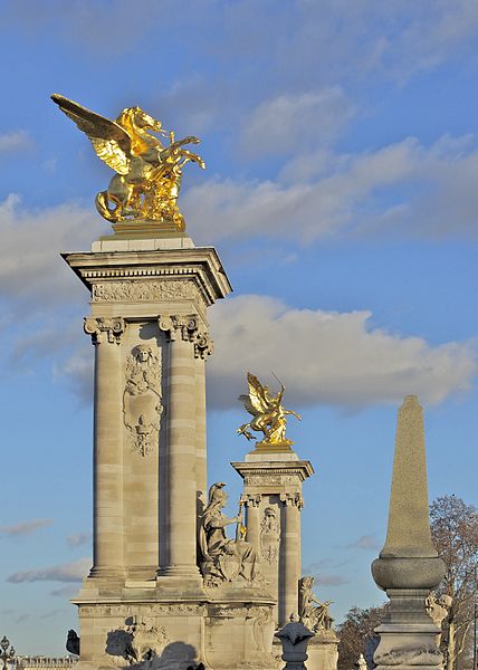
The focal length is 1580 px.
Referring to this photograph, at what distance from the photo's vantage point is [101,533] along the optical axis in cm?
3472

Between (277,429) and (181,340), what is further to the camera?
(277,429)

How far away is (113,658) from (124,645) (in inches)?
14.6

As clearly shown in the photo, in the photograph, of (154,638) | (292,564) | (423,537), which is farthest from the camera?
(292,564)

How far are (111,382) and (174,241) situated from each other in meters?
3.45

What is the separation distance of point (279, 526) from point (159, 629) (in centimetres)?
2966

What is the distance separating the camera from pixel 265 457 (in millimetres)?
63344

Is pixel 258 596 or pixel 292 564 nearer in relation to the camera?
pixel 258 596

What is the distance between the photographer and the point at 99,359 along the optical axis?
116 ft

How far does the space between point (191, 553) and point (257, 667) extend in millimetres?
2883

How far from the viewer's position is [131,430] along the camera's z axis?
35.2 metres

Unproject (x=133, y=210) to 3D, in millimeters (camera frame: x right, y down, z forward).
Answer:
(-2428, -2865, 36438)

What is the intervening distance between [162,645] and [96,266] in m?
8.51

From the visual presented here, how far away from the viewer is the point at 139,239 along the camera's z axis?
1405 inches

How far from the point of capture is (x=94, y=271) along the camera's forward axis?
35594 millimetres

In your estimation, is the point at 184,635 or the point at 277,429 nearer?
the point at 184,635

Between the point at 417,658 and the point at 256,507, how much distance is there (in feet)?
154

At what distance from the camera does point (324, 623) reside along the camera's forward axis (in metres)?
63.9

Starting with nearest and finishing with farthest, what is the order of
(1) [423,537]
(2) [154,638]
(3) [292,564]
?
(1) [423,537], (2) [154,638], (3) [292,564]

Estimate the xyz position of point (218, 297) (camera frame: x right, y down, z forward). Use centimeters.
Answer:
(-50, -90, 3825)

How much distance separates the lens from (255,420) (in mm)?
65000

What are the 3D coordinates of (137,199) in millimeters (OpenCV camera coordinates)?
(-2337, -3138, 36625)

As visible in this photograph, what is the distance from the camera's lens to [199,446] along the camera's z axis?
36438 mm
